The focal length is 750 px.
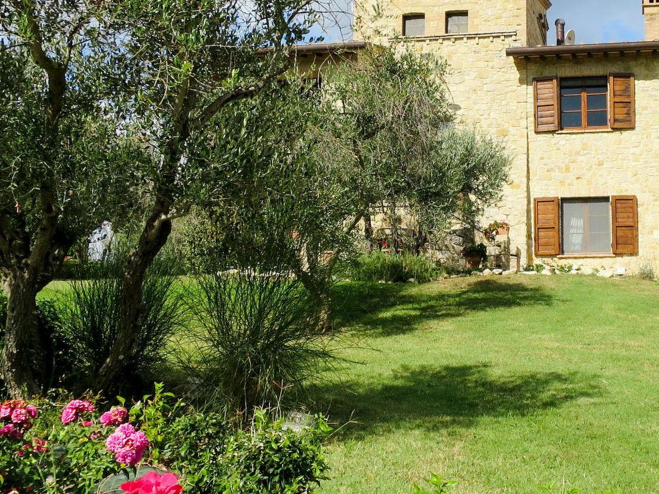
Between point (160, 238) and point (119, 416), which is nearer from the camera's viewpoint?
point (119, 416)

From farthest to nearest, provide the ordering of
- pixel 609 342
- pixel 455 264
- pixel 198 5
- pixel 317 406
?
1. pixel 455 264
2. pixel 609 342
3. pixel 317 406
4. pixel 198 5

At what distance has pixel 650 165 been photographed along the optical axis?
21413 mm

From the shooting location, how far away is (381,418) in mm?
8494

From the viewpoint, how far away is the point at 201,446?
5.55 meters

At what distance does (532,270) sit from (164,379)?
15212 mm

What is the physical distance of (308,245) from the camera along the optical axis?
9.76m

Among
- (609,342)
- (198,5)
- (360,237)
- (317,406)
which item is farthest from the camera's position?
(360,237)

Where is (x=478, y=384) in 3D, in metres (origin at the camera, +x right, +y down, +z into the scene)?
(2.02, 1.86, 10.00)

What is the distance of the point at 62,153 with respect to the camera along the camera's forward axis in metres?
7.07

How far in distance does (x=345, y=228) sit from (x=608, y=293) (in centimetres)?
704

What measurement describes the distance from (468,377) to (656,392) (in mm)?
2553

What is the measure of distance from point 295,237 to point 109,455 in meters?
4.23

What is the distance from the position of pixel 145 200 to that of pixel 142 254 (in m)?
0.53

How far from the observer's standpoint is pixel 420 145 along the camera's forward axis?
622 inches

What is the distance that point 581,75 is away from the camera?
22156 millimetres

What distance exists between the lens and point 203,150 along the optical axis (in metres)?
7.28

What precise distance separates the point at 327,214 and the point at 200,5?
4.27m

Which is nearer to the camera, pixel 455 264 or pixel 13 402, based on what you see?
pixel 13 402

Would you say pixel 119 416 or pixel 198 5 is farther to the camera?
pixel 198 5

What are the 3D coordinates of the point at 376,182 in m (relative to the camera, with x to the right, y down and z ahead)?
(1.01, -1.34, 15.47)

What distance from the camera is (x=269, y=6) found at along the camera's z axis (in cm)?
733

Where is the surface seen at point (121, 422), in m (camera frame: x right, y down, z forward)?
(-1.15, 1.00, 4.60)
